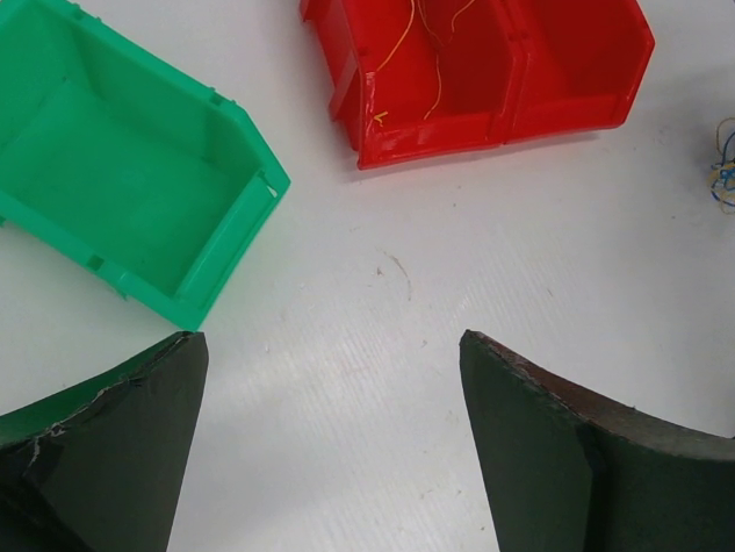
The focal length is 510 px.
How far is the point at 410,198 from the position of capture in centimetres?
39.4

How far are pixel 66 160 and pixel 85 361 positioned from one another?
0.134 meters

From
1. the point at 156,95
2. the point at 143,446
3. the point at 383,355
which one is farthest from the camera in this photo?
the point at 383,355

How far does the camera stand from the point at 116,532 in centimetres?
8.8

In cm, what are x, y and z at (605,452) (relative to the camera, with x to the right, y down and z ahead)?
(3.3, 2.5, 7.2)

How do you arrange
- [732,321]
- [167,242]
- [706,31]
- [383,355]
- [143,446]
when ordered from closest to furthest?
[143,446]
[167,242]
[383,355]
[732,321]
[706,31]

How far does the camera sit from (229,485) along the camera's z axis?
0.307 meters

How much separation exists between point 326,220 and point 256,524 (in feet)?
0.685

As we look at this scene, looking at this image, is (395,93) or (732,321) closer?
(395,93)

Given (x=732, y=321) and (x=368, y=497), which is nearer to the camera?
(x=368, y=497)

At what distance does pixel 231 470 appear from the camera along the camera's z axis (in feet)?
1.015

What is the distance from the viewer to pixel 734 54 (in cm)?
54.8

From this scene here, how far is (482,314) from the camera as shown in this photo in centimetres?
38.7

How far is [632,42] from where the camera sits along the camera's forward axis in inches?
16.25

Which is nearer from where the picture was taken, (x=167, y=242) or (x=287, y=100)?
(x=167, y=242)

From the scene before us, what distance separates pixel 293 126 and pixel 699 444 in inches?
13.92

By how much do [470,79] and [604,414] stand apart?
359 millimetres

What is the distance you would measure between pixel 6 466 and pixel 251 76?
1.213 feet

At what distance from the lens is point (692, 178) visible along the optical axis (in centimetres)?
48.6

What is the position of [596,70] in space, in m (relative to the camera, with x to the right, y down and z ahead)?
(0.195, -0.176, 0.444)

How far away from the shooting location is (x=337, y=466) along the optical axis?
329 millimetres

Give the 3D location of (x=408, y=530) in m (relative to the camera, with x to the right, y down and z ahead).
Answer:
(0.027, 0.168, 0.332)

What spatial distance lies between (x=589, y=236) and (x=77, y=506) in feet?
1.420
